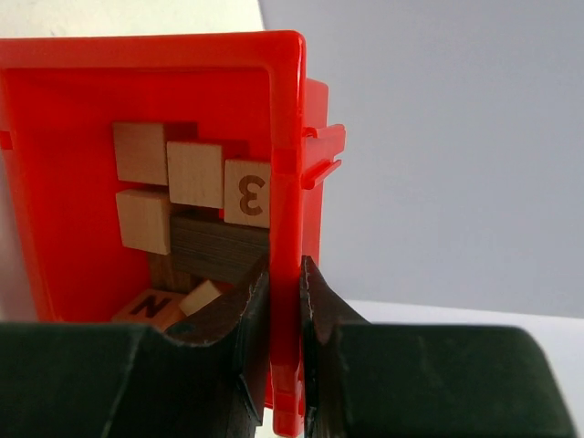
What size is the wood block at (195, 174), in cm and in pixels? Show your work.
Real size ≈ 2.9 cm
Opposite edges: (195, 142), (195, 205)
Size in the image = 205 − 142 = 63 px
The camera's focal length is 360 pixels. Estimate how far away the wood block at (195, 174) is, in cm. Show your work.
Distance = focal length × real size ÷ size in the image = 360 × 2.9 ÷ 63 = 16.6 cm
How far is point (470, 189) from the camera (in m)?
0.54
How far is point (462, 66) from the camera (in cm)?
44.1
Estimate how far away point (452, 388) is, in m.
0.03
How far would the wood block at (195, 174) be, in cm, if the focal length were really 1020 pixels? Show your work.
Distance = focal length × real size ÷ size in the image = 1020 × 2.9 ÷ 63 = 47.0 cm
